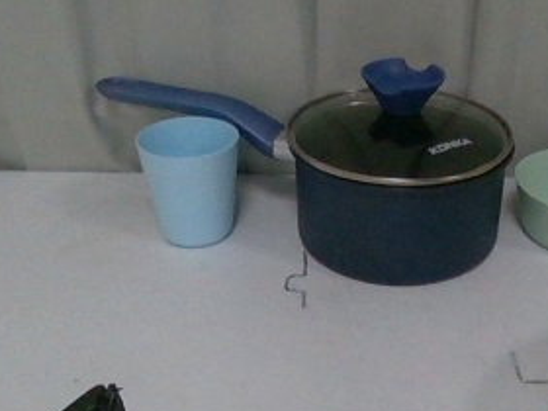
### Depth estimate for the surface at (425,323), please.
Depth: 0.525 m.

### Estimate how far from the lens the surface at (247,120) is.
Maybe 0.625 m.

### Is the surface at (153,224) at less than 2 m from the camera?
Yes

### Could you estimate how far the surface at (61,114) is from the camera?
I'd estimate 0.689 m.

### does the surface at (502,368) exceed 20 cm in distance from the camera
Yes

